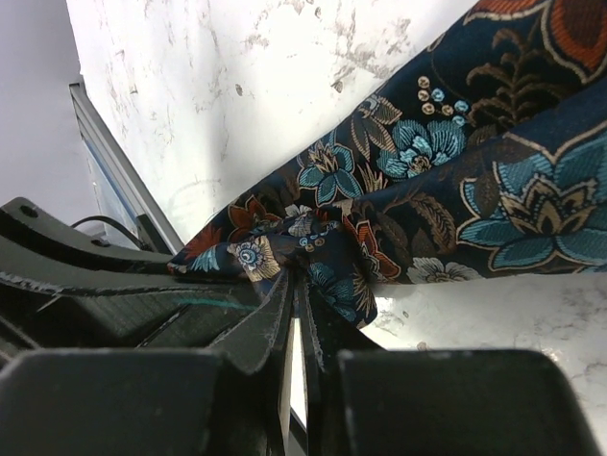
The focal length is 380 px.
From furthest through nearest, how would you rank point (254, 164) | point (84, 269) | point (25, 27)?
point (25, 27) > point (254, 164) > point (84, 269)

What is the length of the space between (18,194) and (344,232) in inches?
22.96

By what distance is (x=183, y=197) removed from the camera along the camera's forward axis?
28.4 centimetres

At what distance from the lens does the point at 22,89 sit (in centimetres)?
43.8

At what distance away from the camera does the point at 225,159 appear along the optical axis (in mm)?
206

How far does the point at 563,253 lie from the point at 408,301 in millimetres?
62

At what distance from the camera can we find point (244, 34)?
0.498 feet

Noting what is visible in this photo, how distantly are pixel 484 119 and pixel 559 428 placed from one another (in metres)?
0.07

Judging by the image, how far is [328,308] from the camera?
0.346 feet

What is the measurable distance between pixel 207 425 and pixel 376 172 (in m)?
0.10

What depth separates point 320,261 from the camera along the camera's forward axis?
5.25 inches

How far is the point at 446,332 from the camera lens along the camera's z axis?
0.412ft

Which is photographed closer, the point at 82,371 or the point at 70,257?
the point at 82,371

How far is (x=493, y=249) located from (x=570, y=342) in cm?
3.3

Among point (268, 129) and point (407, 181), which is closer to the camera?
point (407, 181)

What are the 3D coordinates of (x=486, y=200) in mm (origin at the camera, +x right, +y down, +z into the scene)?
(41, -6, 84)

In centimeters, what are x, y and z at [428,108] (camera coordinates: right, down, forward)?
(3.2, -3.0, 9.4)

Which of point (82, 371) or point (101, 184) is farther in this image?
point (101, 184)

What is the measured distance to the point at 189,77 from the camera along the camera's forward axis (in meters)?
0.20

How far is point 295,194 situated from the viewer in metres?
0.15

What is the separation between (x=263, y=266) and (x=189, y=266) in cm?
4.5

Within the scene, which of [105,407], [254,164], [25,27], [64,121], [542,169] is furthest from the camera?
[64,121]

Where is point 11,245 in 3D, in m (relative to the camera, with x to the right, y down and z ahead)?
(-0.114, 0.007, 0.145)
